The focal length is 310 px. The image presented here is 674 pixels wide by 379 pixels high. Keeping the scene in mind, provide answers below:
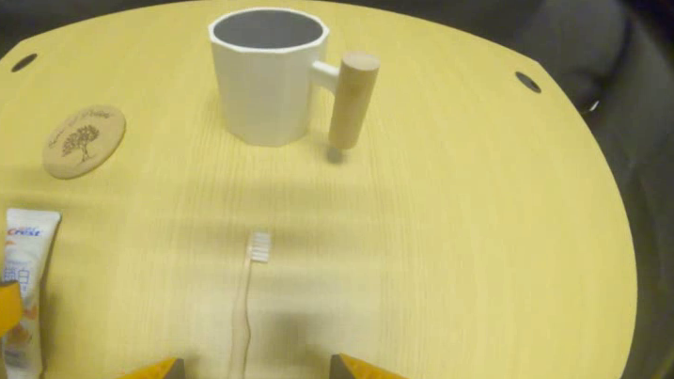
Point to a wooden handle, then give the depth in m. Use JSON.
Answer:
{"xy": [352, 99], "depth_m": 0.178}

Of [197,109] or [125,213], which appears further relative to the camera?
[197,109]

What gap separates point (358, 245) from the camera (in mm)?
211

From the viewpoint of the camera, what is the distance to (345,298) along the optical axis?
18.9 cm

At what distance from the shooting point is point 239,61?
0.550ft

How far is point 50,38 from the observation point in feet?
1.008

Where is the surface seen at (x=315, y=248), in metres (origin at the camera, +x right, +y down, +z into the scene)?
(-0.014, 0.046, 0.203)

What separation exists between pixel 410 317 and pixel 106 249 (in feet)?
0.750

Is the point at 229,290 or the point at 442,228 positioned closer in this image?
the point at 229,290

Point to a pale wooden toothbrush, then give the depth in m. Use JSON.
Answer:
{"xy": [237, 339], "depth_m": 0.159}

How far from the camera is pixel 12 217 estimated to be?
14.0cm

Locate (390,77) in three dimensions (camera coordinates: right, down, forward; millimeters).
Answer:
(69, -148, 330)

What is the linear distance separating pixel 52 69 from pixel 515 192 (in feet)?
2.039

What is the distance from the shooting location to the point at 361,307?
7.38 inches

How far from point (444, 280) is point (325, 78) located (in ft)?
0.594

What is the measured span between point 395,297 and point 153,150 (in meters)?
0.234

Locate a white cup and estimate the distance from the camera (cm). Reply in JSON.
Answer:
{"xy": [268, 76], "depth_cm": 17.8}

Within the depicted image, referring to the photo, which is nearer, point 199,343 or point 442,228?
point 199,343

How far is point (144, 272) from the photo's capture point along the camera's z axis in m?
0.168

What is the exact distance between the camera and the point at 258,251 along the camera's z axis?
7.64 inches

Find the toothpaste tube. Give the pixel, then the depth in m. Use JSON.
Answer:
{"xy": [27, 292], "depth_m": 0.116}
